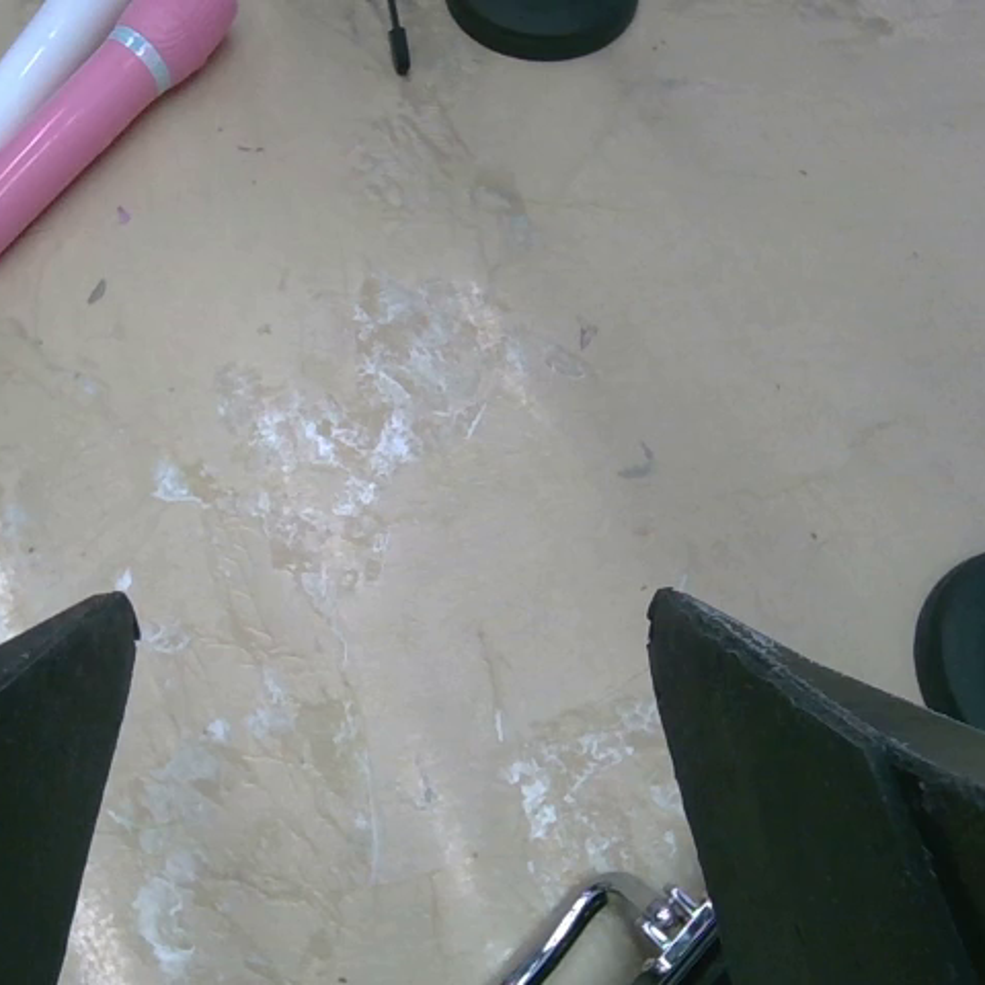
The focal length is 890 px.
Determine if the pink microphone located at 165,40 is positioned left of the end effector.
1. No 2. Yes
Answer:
2
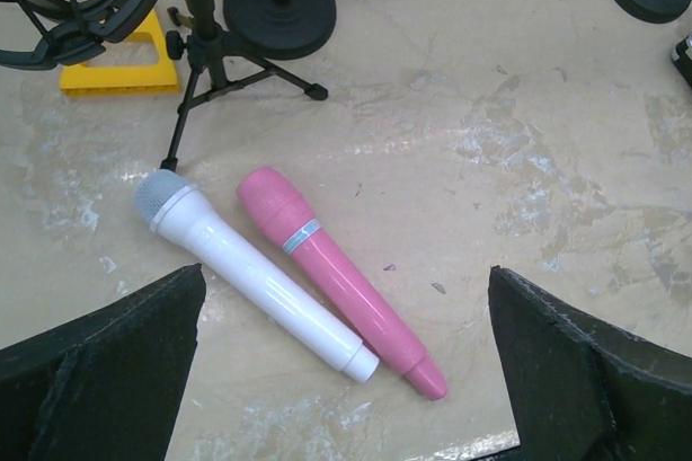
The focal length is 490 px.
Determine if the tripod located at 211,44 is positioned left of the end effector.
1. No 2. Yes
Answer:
2
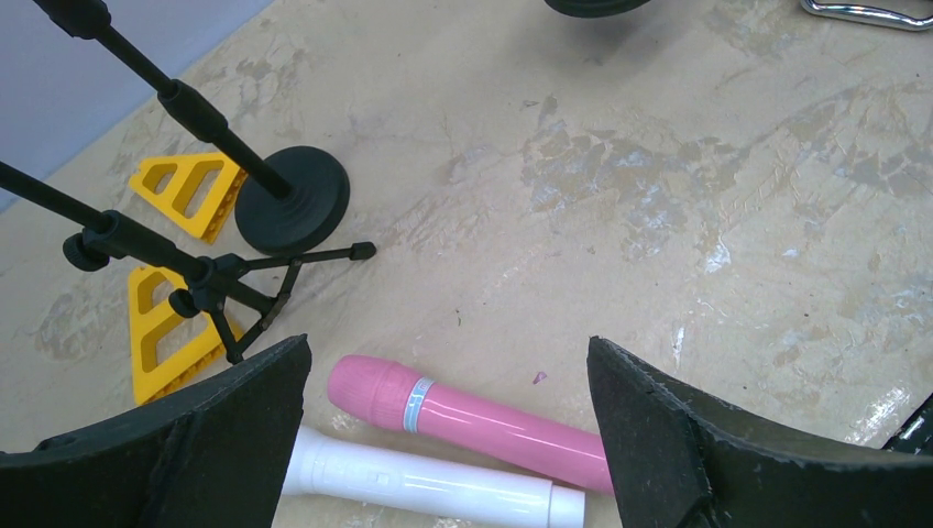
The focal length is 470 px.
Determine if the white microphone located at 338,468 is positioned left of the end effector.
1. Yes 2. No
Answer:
1
